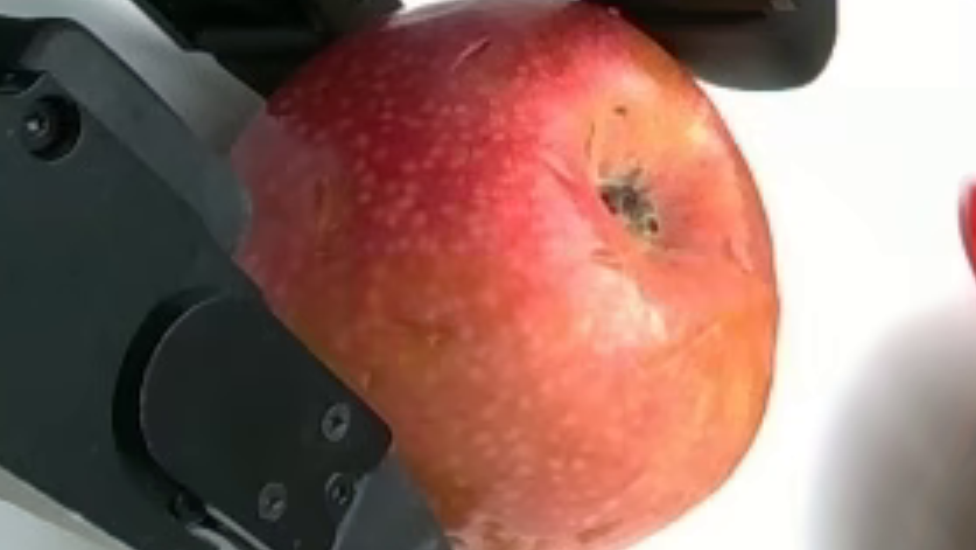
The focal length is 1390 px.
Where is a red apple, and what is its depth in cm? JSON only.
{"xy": [508, 229], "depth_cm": 13.2}
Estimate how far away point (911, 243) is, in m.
0.287
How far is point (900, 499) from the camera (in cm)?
23.7
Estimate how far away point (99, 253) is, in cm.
9.2
